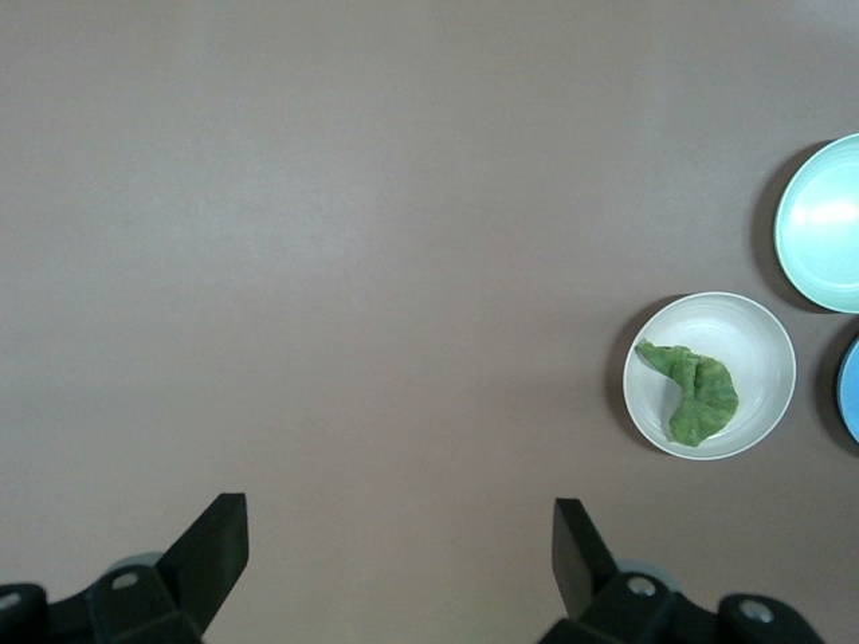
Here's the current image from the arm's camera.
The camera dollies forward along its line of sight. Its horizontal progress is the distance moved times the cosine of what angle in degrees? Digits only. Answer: 83
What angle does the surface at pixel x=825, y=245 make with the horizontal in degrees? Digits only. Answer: 3
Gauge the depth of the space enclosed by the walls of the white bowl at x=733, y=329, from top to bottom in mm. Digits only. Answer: 17
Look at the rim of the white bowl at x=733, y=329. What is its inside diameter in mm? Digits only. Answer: 184
